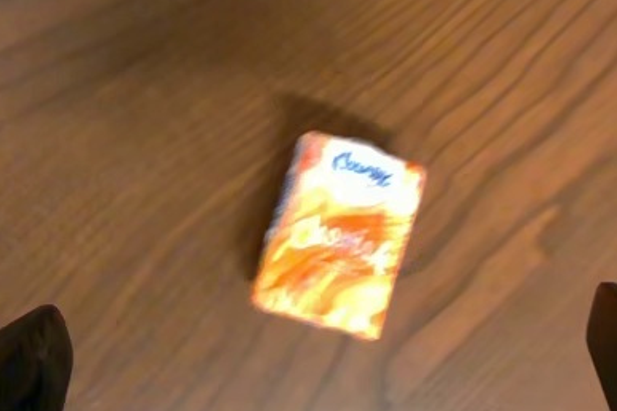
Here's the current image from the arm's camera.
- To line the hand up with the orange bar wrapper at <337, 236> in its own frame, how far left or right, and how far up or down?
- right by 0.8 centimeters / down by 4.6 centimeters
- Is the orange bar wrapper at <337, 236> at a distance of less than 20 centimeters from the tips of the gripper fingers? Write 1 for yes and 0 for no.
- 1
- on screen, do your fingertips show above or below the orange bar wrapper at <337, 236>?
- below
